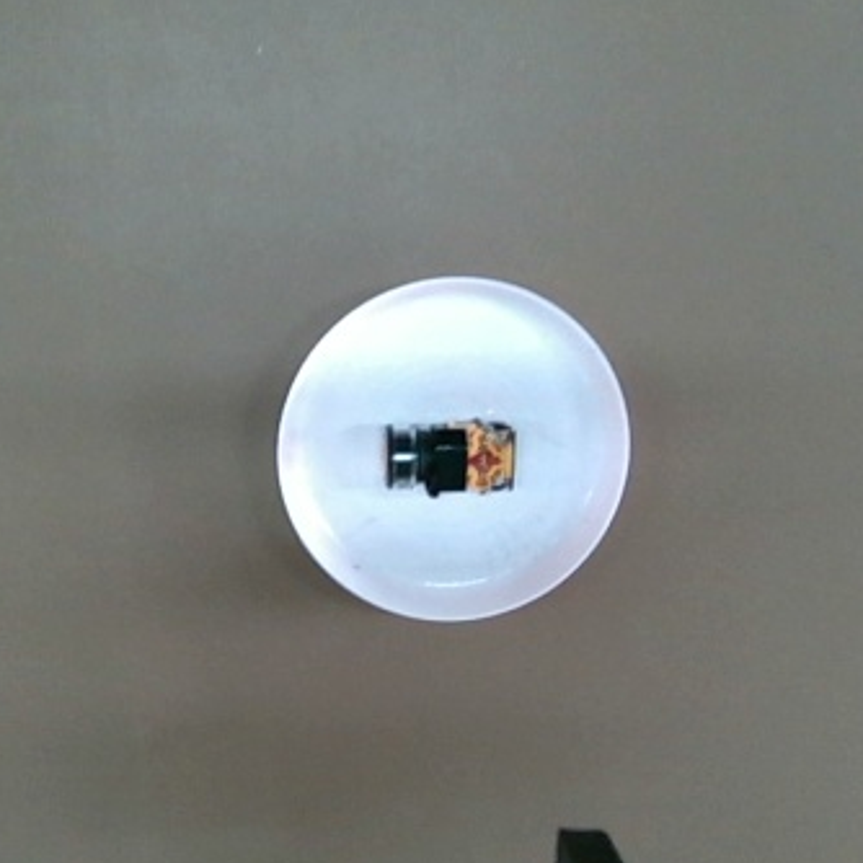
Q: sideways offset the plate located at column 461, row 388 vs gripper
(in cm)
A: right: 8.0
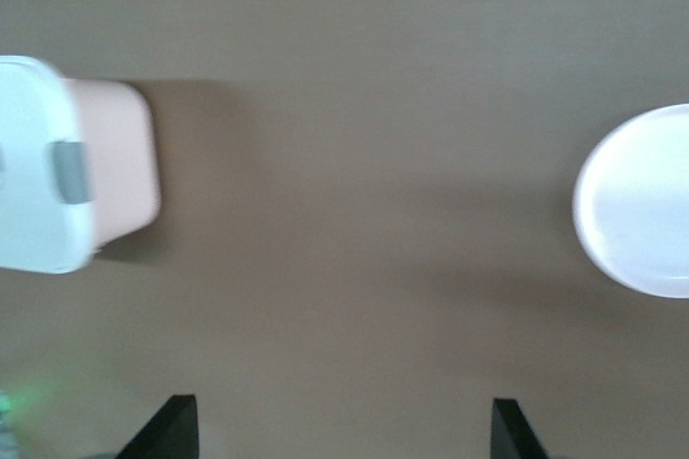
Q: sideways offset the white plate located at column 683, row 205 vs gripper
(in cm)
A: right: 30.1
